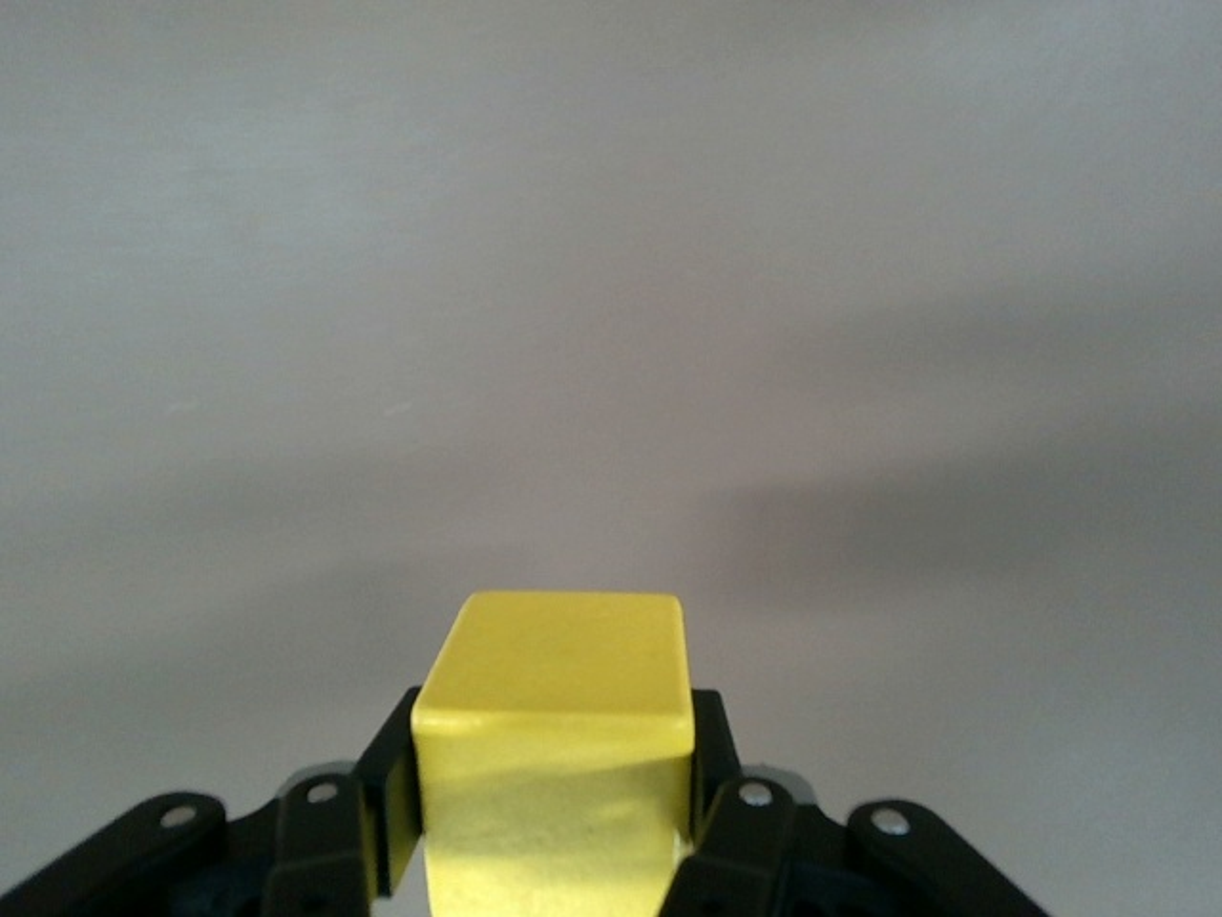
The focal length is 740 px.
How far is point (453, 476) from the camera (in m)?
0.331
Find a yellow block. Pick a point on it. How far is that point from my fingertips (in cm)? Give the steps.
Where the fingertips would meet: at (567, 730), depth ≈ 16.4 cm
Yellow block: at (554, 730), depth ≈ 12.8 cm
Ahead = object depth - fingertip depth = 12.8 - 16.4 = -3.6 cm
Right of the fingertips ≈ 0.0 cm
Down from the fingertips ≈ -1.3 cm
Distance = √(ahead² + right² + down²) = √((-3.6)² + 0.0² + (-1.3)²) = 3.8 cm
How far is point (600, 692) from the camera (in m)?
0.136
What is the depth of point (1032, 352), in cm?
30.2
